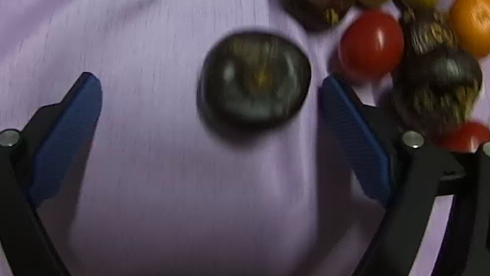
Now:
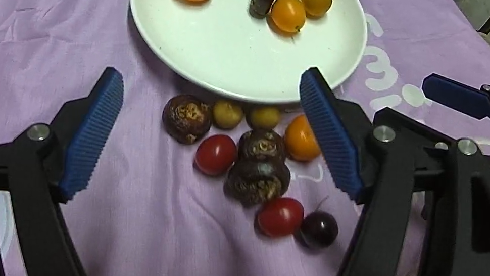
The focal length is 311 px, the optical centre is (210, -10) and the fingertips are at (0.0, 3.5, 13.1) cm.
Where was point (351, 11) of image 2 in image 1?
out of view
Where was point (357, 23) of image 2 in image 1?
out of view
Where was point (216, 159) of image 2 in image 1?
[380, 52]
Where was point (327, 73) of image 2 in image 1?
out of view
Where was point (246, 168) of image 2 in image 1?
[434, 68]
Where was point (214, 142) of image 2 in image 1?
[372, 23]
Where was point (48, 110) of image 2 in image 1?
out of view
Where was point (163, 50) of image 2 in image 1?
out of view
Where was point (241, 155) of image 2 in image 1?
[409, 47]
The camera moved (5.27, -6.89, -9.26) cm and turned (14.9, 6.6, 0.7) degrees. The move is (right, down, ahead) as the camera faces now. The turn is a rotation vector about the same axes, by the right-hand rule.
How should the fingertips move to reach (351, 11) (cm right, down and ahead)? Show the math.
In image 1: out of view, so can't triangulate
Depth ≈ 33.5 cm
Right of the camera ≈ 16.5 cm
Down from the camera ≈ 2.5 cm
From the fingertips = (right, down, depth) - fingertips = (16.5, 2.5, 33.5) - (0.0, 3.5, 13.1) = (16.5, -1.0, 20.4) cm
Between the fingers? no
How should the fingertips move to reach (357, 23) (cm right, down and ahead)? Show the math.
In image 1: out of view, so can't triangulate
Depth ≈ 31.7 cm
Right of the camera ≈ 16.4 cm
Down from the camera ≈ 3.7 cm
From the fingertips = (right, down, depth) - fingertips = (16.4, 3.7, 31.7) - (0.0, 3.5, 13.1) = (16.4, 0.2, 18.6) cm
Between the fingers? no
